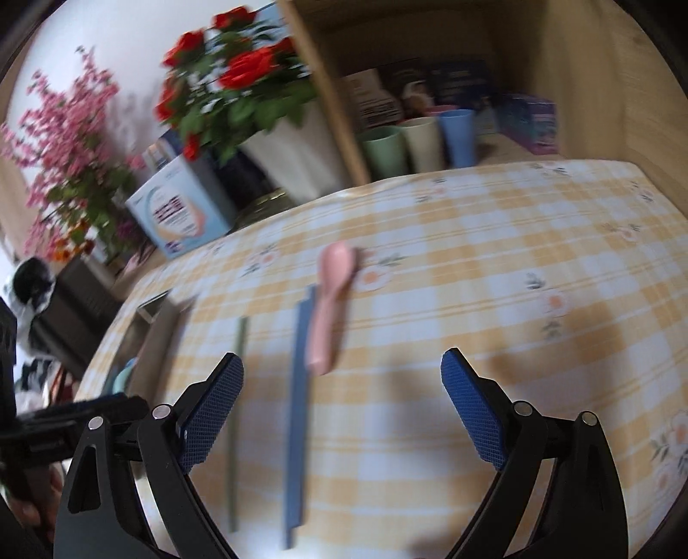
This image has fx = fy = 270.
Say the depth of the point at <179, 103>.
Answer:
26.6 centimetres
I want to know how far the point at <303, 307> is from the point at <179, 103>.
Answer:
34.8 centimetres
Between the point at <468, 203> and the point at <394, 428>, which is at greater depth?
Answer:
the point at <468, 203>
From the camera, how far is the point at <439, 337>?
Answer:
19.2 centimetres
